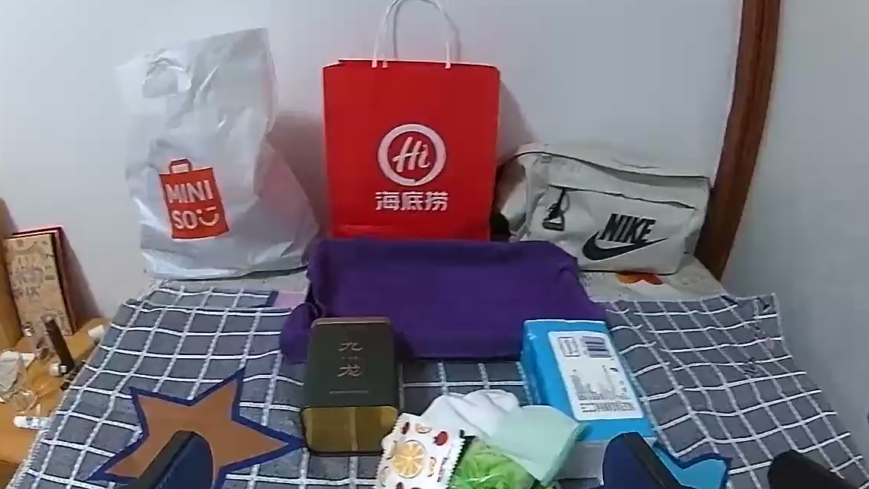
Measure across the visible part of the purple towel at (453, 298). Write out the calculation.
Actual size ≈ 34.3 cm
Opposite edges: (305, 299), (588, 298)
Apparent size = √((588 - 305)² + (299 - 298)²) = 283 px
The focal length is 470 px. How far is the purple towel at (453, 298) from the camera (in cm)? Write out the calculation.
Distance from the camera = focal length · actual size / apparent size = 470 · 34.3 / 283 = 57.0 cm
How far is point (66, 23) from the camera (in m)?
0.514
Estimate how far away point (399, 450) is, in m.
0.341
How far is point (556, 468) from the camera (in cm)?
30.0
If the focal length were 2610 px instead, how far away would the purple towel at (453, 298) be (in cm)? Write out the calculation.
Distance from the camera = focal length · actual size / apparent size = 2610 · 34.3 / 283 = 316.3 cm
